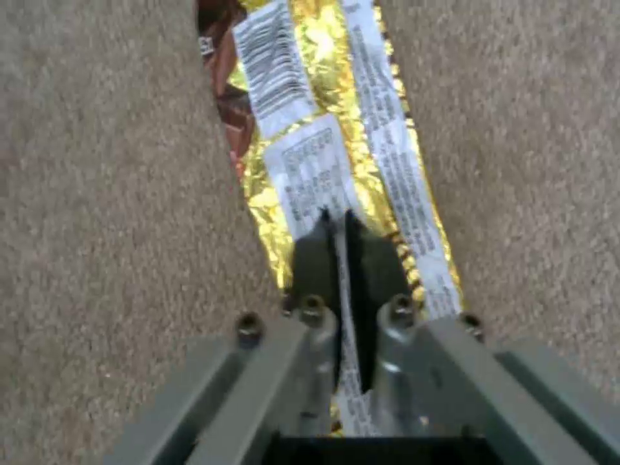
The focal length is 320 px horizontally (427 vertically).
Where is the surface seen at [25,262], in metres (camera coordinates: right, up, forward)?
(-0.125, -0.010, 0.137)

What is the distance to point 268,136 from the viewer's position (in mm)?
137

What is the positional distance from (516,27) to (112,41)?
0.182m

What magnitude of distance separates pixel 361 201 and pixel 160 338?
0.321 ft

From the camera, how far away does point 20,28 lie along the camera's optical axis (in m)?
0.140

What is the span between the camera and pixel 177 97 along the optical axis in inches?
5.48

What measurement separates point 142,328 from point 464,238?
0.144 metres

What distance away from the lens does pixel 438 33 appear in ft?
0.462

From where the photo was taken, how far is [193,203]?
0.453 ft

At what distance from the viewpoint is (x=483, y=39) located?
0.141 metres

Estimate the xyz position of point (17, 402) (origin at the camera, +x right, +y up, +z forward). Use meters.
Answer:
(-0.126, -0.055, 0.136)

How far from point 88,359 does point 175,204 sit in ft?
0.207

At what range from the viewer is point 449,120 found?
140 mm

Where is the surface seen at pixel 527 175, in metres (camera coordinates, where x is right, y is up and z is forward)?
(0.097, 0.019, 0.140)

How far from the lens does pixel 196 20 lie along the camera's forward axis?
0.141 meters

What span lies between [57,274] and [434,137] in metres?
0.172

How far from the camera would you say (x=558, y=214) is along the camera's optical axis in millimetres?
139
